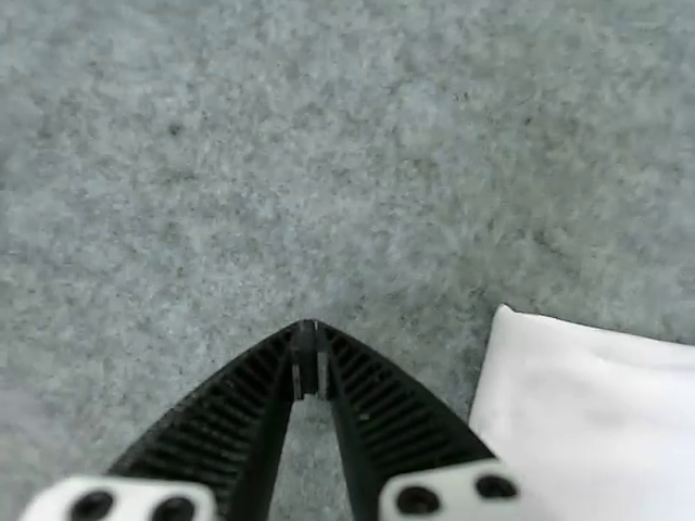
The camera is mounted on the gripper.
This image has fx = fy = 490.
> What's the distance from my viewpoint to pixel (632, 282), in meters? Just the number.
0.164
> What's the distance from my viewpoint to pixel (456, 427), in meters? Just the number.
0.090
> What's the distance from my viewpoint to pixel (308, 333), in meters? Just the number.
0.126
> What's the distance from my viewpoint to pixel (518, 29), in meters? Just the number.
0.161
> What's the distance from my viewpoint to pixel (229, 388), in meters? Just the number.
0.103
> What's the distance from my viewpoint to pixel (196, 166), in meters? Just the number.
0.144
